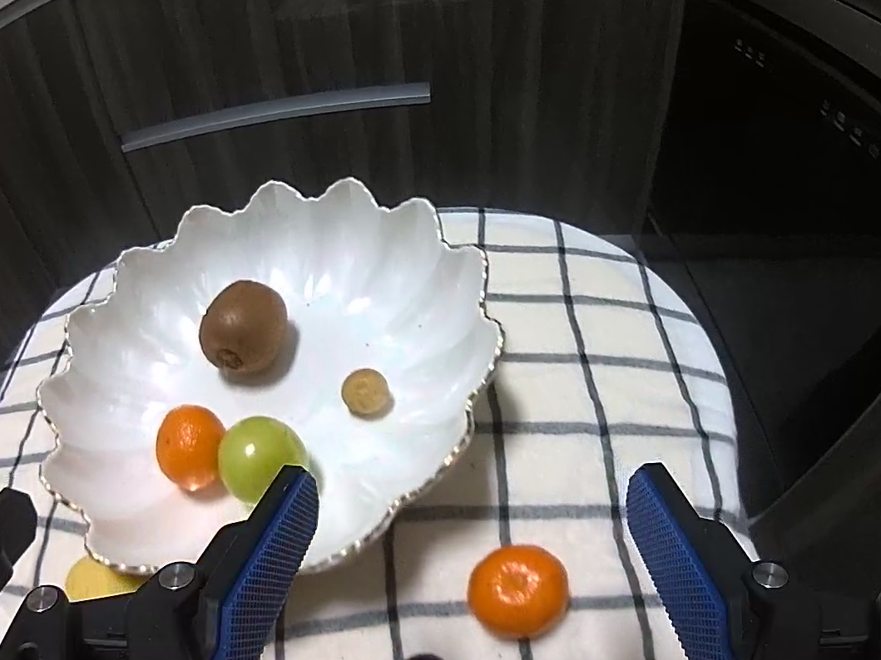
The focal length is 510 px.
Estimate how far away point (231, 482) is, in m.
0.233
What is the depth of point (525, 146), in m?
0.859
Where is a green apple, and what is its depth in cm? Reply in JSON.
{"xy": [257, 445], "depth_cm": 23.3}
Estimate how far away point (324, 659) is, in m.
0.210
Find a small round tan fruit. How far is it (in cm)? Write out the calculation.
Location: (363, 390)
Edges: (357, 369), (373, 416)
Span in pixels = √((373 − 357)² + (416 − 369)²) = 50 px
True span ≈ 2.8 cm
Depth = focal length × true span ÷ span in pixels = 510 × 2.8 ÷ 50 = 28.6 cm
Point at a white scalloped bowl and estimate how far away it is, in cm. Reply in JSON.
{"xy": [373, 288], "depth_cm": 34.8}
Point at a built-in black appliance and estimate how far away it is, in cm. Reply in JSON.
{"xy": [835, 179], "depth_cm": 40.3}
